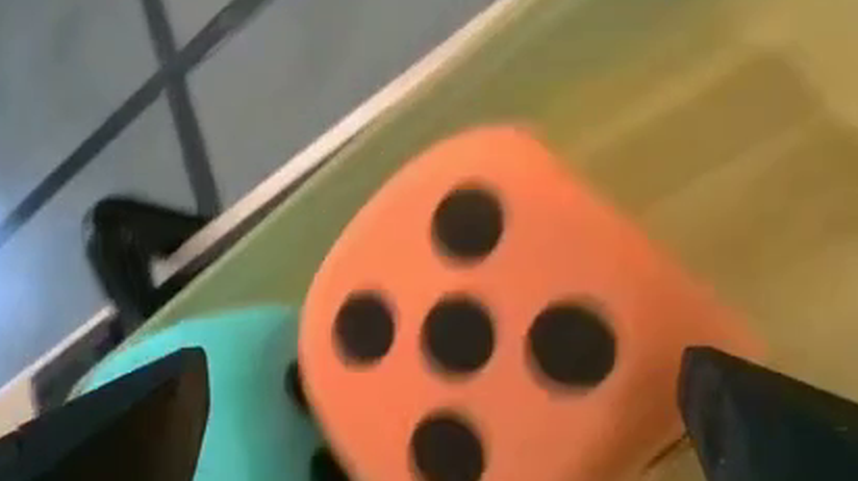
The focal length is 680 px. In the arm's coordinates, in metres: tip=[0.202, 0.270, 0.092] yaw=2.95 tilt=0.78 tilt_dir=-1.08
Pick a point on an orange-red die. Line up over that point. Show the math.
Orange-red die: at (484, 373)
Spot straight below the gripper: (498, 376)
Offset right in the picture ≈ -0.003 m
Offset up in the picture ≈ 0.000 m
Picture right, in the arm's axes = (cos(yaw), sin(yaw)) = (cos(2.95), sin(2.95)) = (-0.982, 0.190)
Picture up, in the arm's axes = (-sin(yaw), cos(yaw)) = (-0.190, -0.982)
Move = offset right × picture right + offset up × picture up = -0.003 × (-0.982, 0.190) + 0.000 × (-0.190, -0.982) = (0.003, -0.001) m
Goal = tip + move = (0.202, 0.270) + (0.003, -0.001) = (0.205, 0.269) m
Distance to move = √(0.003² + (-0.001)²) = 0.003 m
Already lined up (within 0.02 m)? 0.003 < 0.02, so yes
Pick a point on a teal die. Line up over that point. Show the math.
Teal die: at (248, 432)
Spot straight below the gripper: (498, 376)
Offset right in the picture ≈ -0.067 m
Offset up in the picture ≈ -0.011 m
Picture right, in the arm's axes = (cos(yaw), sin(yaw)) = (cos(2.95), sin(2.95)) = (-0.982, 0.190)
Picture up, in the arm's axes = (-sin(yaw), cos(yaw)) = (-0.190, -0.982)
Move = offset right × picture right + offset up × picture up = -0.067 × (-0.982, 0.190) + (-0.011) × (-0.190, -0.982) = (0.068, -0.002) m
Goal = tip + move = (0.202, 0.270) + (0.068, -0.002) = (0.270, 0.268) m
Distance to move = √(0.068² + (-0.002)²) = 0.068 m
Already lined up (within 0.02 m)? 0.068 ≥ 0.02, so no
